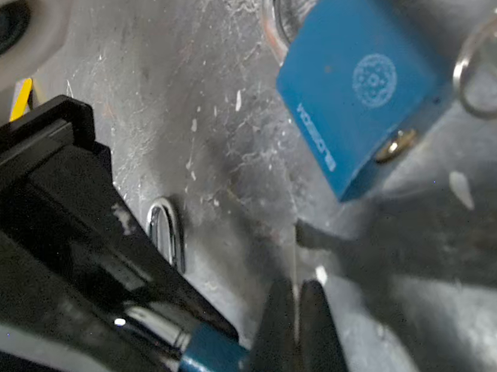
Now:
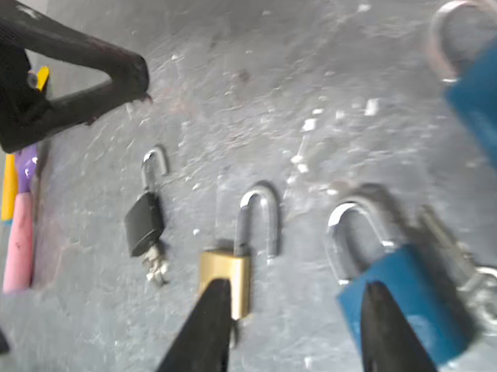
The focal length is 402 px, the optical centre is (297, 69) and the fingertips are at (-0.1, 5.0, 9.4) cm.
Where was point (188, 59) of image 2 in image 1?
[108, 59]
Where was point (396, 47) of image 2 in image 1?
[253, 24]
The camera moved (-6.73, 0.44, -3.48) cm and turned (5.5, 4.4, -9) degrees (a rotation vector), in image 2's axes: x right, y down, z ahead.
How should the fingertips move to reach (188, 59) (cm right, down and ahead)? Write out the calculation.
Match in image 1: (108, 59)
Lens distortion: small
With the camera's turn undone = (108, 59) rotated by (-5.5, -4.4, 9) degrees = (70, 65)
Shift in x = 70 − 188 = -118 px
Pixels from centre = 70 − 297 = -227 px
Depth = (focal length × move right − pixels from centre × move ahead) ÷ shift = (402 × (-6.73) − (-227) × (-3.48)) ÷ (-118) = (-2705.46 − 789.96) ÷ (-118) = -3495.42 ÷ (-118) = 29.6 cm
Right of the camera = (x − centre x) × depth ÷ focal length = (188 − 297) × 29.6 ÷ 402 = -8.0 cm
Down from the camera = (y − centre y) × depth ÷ focal length = (59 − 69) × 29.6 ÷ 402 = -0.7 cm
From the fingertips = (right, down, depth) − fingertips = (-8.0, -0.7, 29.6) − (-0.1, 5.0, 9.4) = (-7.9, -5.7, 20.2) cm
Between the fingers? no
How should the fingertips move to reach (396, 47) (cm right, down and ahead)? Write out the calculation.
Match in image 1: (253, 24)
Lens distortion: small
With the camera's turn undone = (253, 24) rotated by (-5.5, -4.4, 9) degrees = (227, 54)
Shift in x = 227 − 396 = -169 px
Pixels from centre = 227 − 297 = -70 px
Depth = (focal length × move right − pixels from centre × move ahead) ÷ shift = (402 × (-6.73) − (-70) × (-3.48)) ÷ (-169) = (-2705.46 − 243.6) ÷ (-169) = -2949.06 ÷ (-169) = 17.5 cm
Right of the camera = (x − centre x) × depth ÷ focal length = (396 − 297) × 17.5 ÷ 402 = 4.3 cm
Down from the camera = (y − centre y) × depth ÷ focal length = (47 − 69) × 17.5 ÷ 402 = -1.0 cm
From the fingertips = (right, down, depth) − fingertips = (4.3, -1.0, 17.5) − (-0.1, 5.0, 9.4) = (4.4, -6.0, 8.1) cm
Between the fingers? no
